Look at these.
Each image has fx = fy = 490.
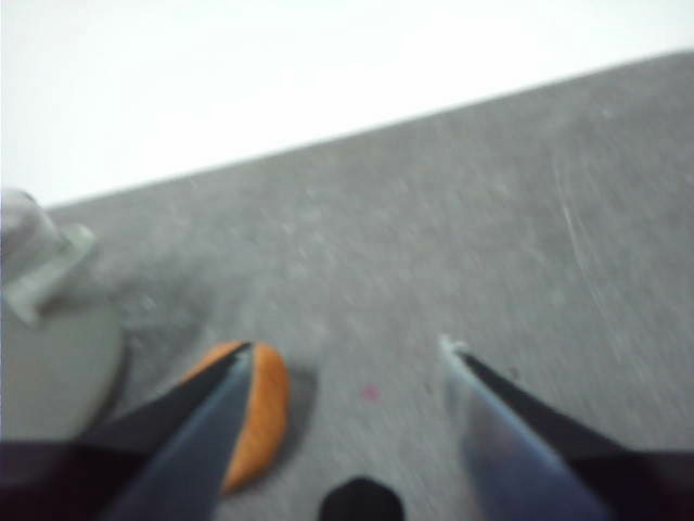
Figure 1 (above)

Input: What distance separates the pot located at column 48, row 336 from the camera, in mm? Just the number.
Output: 300
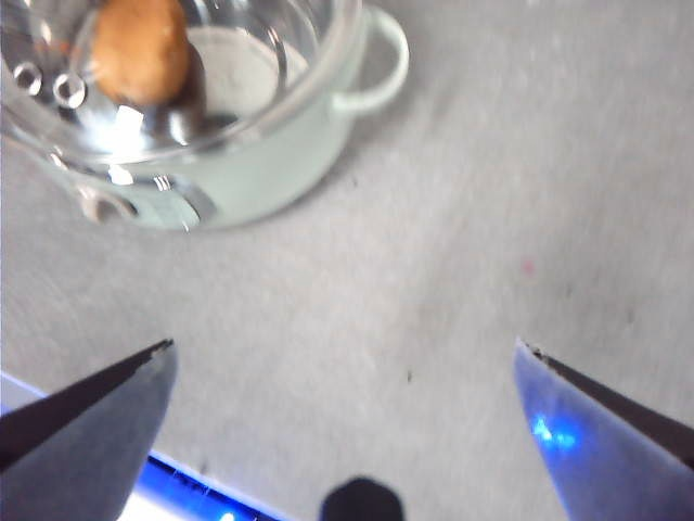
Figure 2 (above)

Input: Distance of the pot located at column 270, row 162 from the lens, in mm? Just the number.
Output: 306
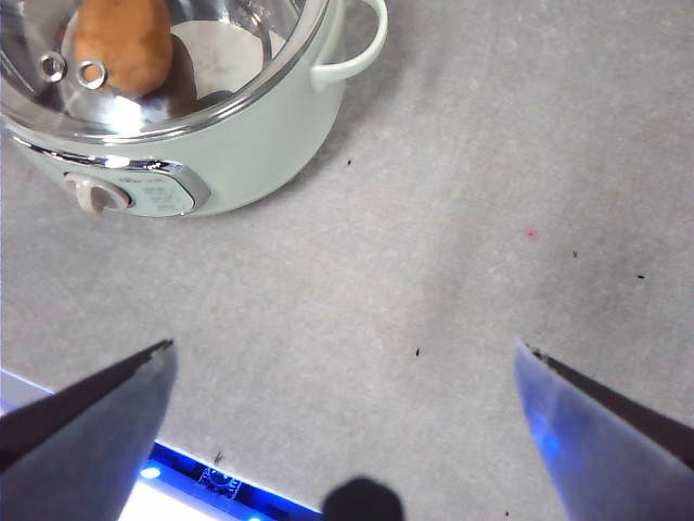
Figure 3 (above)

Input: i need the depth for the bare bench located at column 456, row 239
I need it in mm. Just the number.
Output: 399
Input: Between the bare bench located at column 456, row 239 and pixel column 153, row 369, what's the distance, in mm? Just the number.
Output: 328
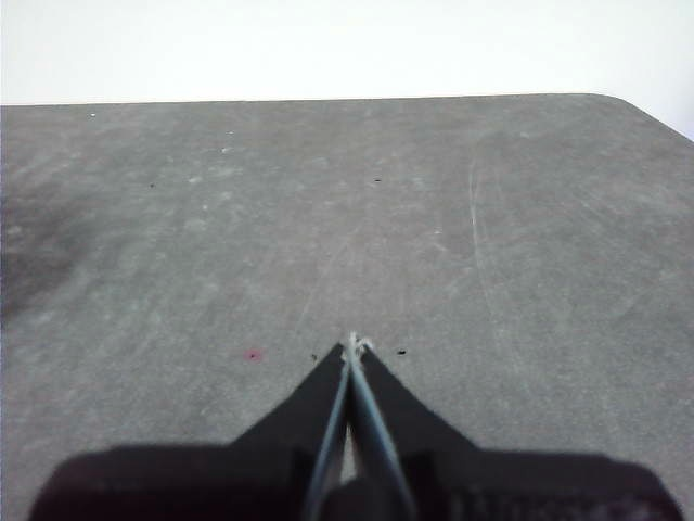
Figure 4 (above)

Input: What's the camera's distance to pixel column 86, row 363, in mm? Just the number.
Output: 291
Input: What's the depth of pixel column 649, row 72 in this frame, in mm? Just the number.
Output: 701
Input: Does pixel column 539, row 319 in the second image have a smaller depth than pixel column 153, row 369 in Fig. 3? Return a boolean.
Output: False
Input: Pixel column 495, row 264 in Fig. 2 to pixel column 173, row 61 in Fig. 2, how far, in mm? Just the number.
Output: 287
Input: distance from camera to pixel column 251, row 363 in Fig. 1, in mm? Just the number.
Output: 128
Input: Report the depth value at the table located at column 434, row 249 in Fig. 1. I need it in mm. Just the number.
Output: 430
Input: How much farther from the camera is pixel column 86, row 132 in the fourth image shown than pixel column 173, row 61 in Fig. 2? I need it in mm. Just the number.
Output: 284
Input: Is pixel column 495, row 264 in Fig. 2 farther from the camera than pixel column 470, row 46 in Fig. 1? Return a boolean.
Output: False
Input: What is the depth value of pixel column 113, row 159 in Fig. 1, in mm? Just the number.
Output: 783
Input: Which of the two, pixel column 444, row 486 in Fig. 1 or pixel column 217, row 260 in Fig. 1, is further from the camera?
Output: pixel column 217, row 260 in Fig. 1
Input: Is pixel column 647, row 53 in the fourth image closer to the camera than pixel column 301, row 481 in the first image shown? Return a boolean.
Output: False
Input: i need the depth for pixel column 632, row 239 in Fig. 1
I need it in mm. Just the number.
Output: 370
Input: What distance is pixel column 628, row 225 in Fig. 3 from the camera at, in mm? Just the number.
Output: 401
